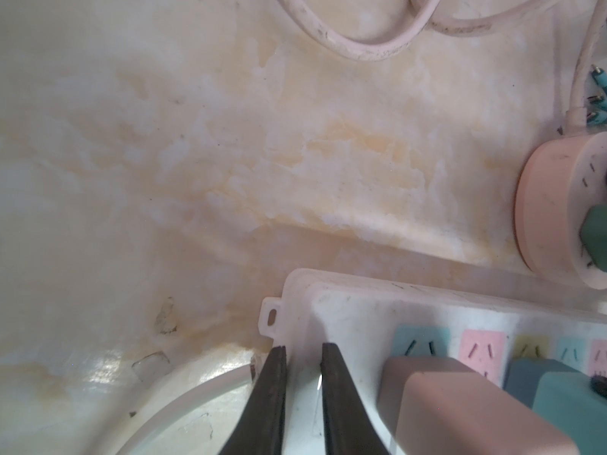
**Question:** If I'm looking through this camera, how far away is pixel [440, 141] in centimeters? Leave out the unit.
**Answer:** 15.4

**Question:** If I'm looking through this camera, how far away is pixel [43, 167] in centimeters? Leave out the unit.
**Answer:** 8.8

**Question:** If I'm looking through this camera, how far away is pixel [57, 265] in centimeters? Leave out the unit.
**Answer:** 9.2

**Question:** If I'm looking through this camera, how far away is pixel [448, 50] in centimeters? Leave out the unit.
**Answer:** 15.1

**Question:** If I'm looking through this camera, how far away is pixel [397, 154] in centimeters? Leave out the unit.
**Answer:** 14.3

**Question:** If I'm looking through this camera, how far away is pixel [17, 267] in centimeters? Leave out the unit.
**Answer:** 8.8

